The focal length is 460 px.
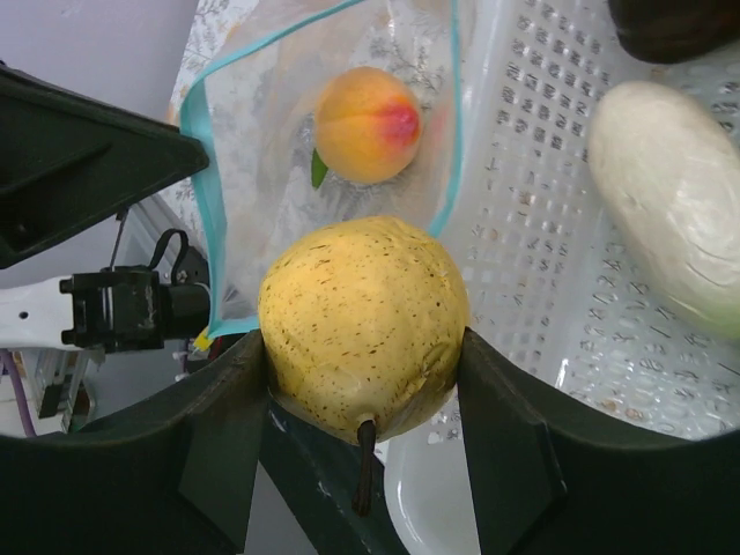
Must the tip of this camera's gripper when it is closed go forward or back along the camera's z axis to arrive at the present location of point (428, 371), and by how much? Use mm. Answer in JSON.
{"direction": "back", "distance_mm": 27}

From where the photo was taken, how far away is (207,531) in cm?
8.8

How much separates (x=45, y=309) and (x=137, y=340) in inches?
3.11

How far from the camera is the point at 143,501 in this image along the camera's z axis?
6.4 cm

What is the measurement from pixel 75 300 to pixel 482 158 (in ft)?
1.247

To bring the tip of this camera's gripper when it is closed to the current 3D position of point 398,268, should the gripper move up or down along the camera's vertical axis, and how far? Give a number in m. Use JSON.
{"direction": "up", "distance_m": 0.023}

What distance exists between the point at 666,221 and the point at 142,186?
0.217 metres

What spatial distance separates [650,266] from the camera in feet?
0.652

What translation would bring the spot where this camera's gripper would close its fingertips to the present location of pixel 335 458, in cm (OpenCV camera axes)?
(-2.9, 13.4, 24.5)

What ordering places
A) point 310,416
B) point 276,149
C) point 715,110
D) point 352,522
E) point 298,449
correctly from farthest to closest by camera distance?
point 276,149 → point 298,449 → point 352,522 → point 715,110 → point 310,416

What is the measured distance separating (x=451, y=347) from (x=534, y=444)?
0.050 meters

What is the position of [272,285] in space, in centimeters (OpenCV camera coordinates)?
(-2.9, 0.1, 13.3)

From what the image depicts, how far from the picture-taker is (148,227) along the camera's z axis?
0.657 metres

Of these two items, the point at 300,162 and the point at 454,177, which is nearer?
the point at 454,177

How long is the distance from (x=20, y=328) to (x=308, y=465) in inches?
10.97

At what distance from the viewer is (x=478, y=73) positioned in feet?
0.646

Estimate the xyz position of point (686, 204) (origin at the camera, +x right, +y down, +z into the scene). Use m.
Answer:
(0.130, -0.032, 0.185)

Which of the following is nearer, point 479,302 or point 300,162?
point 479,302

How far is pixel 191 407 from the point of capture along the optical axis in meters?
0.085

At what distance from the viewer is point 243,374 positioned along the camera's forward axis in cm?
11.1

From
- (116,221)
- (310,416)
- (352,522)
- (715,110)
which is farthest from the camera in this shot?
(116,221)

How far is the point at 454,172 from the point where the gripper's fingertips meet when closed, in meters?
0.097

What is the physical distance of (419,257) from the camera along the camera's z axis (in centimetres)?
13.3

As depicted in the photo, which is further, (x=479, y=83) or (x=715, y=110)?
(x=715, y=110)

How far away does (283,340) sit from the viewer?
12.3 cm

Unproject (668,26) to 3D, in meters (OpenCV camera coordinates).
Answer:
(0.130, -0.111, 0.195)

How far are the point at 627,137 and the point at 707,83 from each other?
2.68 inches
